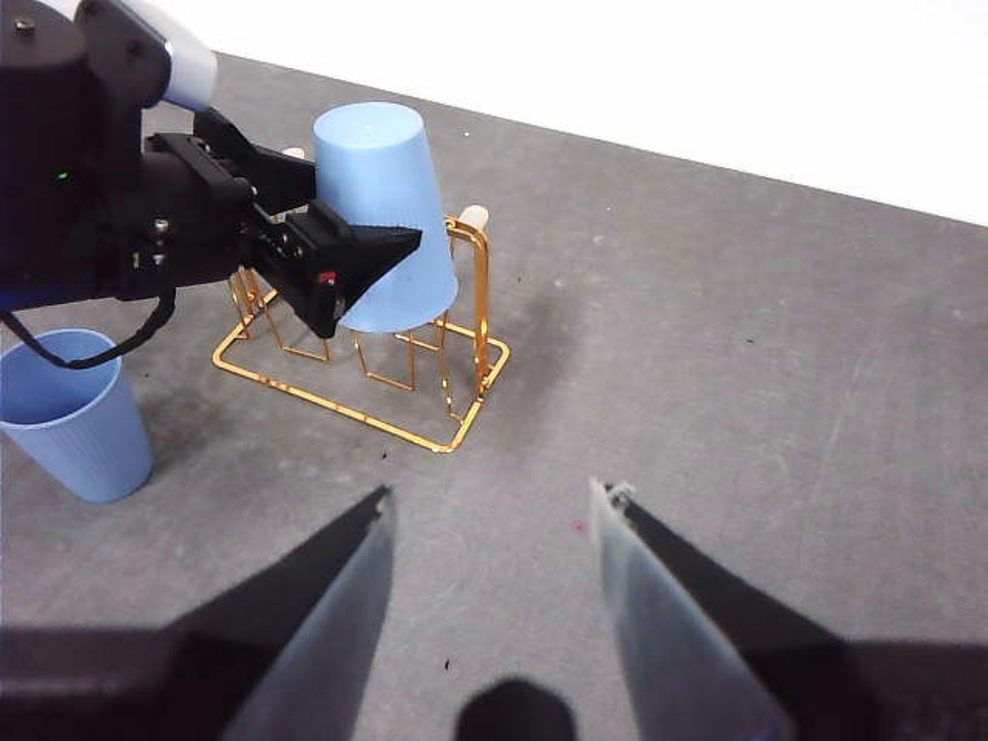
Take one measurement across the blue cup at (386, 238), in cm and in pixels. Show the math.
Real span ≈ 13.1 cm
Opposite edges: (361, 104), (404, 330)
Span in the image = √((404 − 361)² + (330 − 104)²) = 230 px
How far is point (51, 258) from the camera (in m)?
0.275
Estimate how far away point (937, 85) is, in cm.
68.5
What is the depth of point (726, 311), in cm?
65.4
